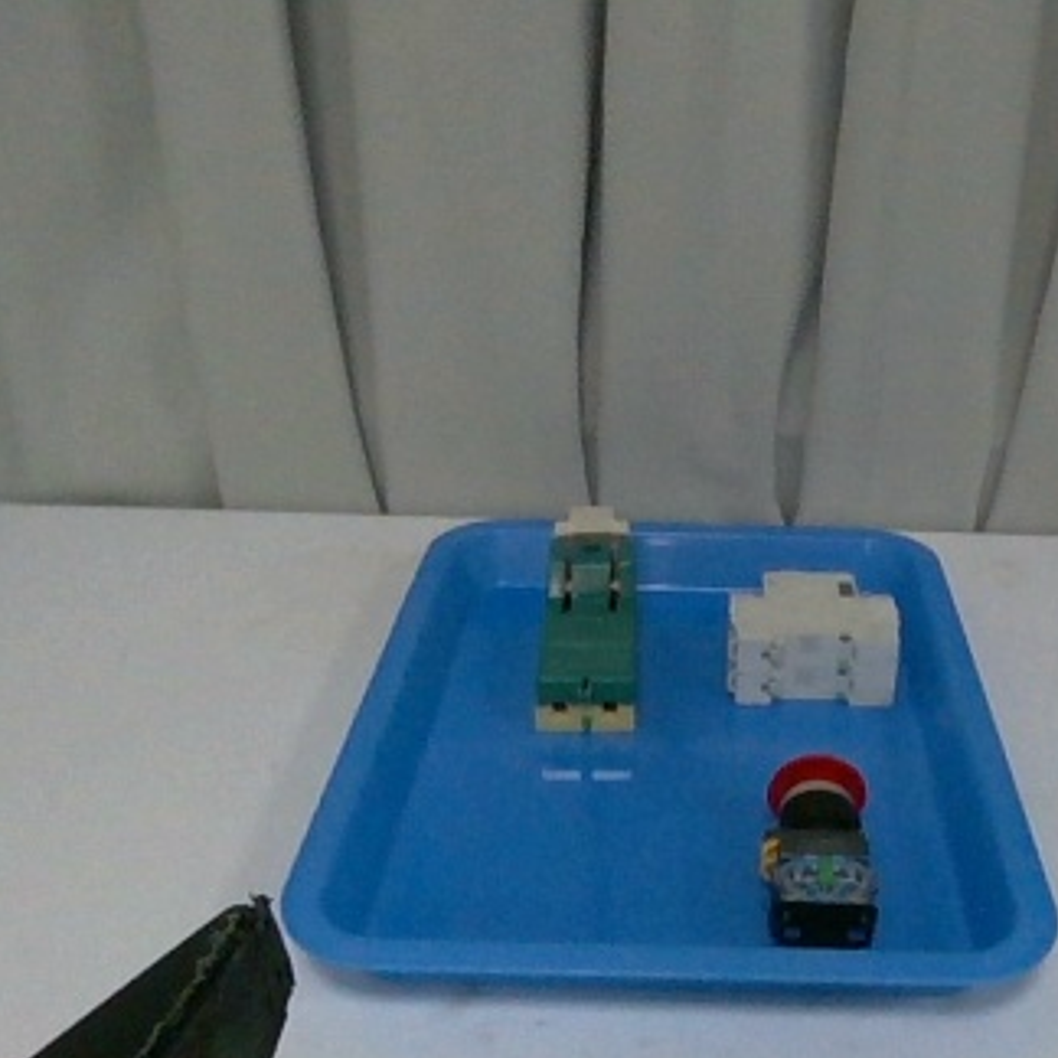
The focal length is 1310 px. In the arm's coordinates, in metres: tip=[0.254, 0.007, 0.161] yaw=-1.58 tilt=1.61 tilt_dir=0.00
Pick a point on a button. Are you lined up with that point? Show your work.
Button: pixel (814, 850)
Going straight down, the gripper lands: below the image
Offset right in the image ≈ 0.045 m
Offset up in the image ≈ 0.296 m
Image right, in the arm's axes = (cos(yaw), sin(yaw)) = (cos(-1.58), sin(-1.58)) = (-0.009, -1.000)
Image up, in the arm's axes = (-sin(yaw), cos(yaw)) = (1.000, -0.009)
Move = offset right × image right + offset up × image up = 0.045 × (-0.009, -1.000) + 0.296 × (1.000, -0.009) = (0.296, -0.048) m
New position = tip + move = (0.254, 0.007) + (0.296, -0.048) = (0.550, -0.041) m
Length of the move = √(0.296² + (-0.048)²) = 0.300 m
Lined up (within 0.02 m)? 0.300 ≥ 0.02, so no
